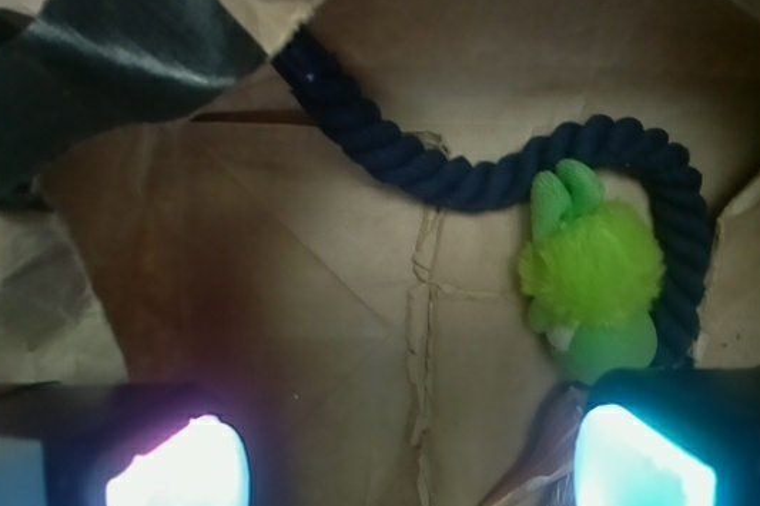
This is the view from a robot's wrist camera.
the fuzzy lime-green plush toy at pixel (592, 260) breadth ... 4.6cm.
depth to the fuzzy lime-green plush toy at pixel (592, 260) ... 14.4cm.
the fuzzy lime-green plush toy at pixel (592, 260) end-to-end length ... 6.7cm.
